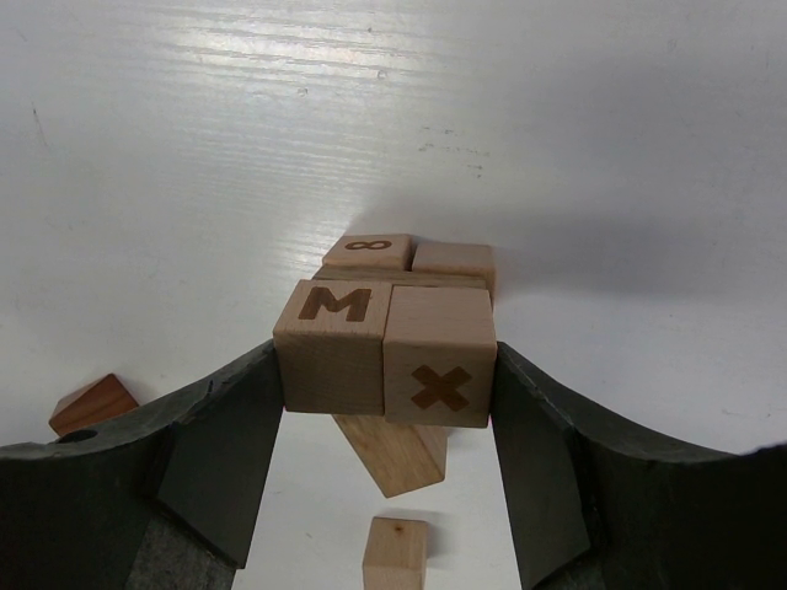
Operator: To keep a tool well away from the small dark-brown rectangular wooden block @ (105, 398), on which side of the tan block @ (438, 344) should it wait, left or right in the image?
Robot: right
Operator: In the picture, is moving to the small dark-brown rectangular wooden block @ (105, 398) from the centre a move away from or towards the left edge?
Robot: towards
Operator: To make 'the tan block @ (438, 344) is ___ the camera than the small dark-brown rectangular wooden block @ (105, 398)' true, which would you put in the blank, farther from or closer to?
Robot: closer to
